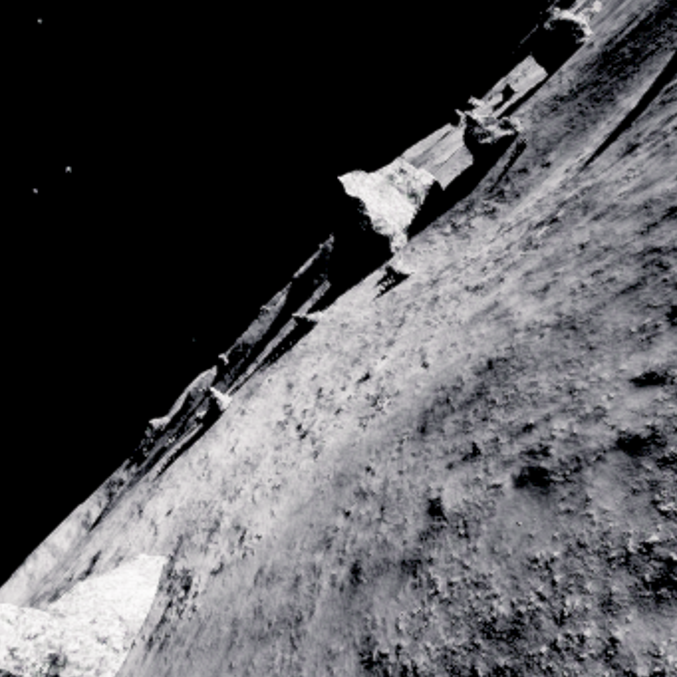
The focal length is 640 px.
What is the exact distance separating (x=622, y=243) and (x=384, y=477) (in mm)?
6928

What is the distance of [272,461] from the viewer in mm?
24271

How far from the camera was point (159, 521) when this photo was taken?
94.8ft

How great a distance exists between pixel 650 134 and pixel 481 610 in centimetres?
1706

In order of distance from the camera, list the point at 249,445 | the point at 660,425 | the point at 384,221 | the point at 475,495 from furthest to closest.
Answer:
1. the point at 384,221
2. the point at 249,445
3. the point at 475,495
4. the point at 660,425

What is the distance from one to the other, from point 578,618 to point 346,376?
74.2 feet

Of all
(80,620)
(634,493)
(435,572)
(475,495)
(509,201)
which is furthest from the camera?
(509,201)

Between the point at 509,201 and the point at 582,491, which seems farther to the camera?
the point at 509,201

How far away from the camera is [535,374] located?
10.9 metres

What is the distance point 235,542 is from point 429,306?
1365 centimetres

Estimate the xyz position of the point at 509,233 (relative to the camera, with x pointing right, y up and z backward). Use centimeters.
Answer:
(806, 493, -2884)

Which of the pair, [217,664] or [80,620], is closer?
[217,664]

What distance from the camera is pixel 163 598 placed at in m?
20.0

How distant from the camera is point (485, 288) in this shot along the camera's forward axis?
21098mm

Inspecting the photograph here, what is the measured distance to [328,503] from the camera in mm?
15272

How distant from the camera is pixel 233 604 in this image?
1503 cm

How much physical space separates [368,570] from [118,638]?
36.8ft

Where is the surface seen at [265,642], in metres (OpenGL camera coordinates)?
(-1.27, -5.55, -11.89)

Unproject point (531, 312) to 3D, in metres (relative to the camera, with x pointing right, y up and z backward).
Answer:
(4.36, 0.59, -13.80)

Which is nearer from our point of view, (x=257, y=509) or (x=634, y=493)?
(x=634, y=493)

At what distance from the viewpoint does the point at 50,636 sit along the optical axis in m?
17.8

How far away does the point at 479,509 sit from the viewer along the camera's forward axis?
887 cm

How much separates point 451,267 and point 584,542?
2962 centimetres
